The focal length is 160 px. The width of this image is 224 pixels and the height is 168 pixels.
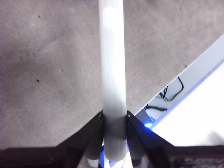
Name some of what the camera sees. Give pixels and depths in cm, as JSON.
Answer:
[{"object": "cup brush handle", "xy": [112, 70], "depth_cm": 11.3}]

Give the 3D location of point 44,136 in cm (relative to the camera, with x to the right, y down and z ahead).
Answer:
(-10.9, 8.2, 24.9)

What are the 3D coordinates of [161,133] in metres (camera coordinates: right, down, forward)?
(0.093, 0.099, 0.317)

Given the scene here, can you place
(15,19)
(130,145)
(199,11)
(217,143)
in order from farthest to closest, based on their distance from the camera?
1. (199,11)
2. (217,143)
3. (15,19)
4. (130,145)

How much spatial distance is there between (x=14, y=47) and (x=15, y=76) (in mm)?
50

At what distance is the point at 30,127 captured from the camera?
9.66 inches

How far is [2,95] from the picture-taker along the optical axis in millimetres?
243

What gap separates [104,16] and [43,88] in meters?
0.196

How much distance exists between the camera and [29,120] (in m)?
0.247

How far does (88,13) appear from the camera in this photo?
1.077 ft

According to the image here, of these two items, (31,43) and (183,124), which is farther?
(183,124)

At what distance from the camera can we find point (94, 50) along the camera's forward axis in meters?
0.313

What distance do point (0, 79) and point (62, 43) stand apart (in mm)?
115

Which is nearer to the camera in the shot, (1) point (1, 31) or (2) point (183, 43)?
(1) point (1, 31)

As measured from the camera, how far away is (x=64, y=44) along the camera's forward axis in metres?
0.295

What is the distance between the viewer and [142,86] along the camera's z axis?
329mm

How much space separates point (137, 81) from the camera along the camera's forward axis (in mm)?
328

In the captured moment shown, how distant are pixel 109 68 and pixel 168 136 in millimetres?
264
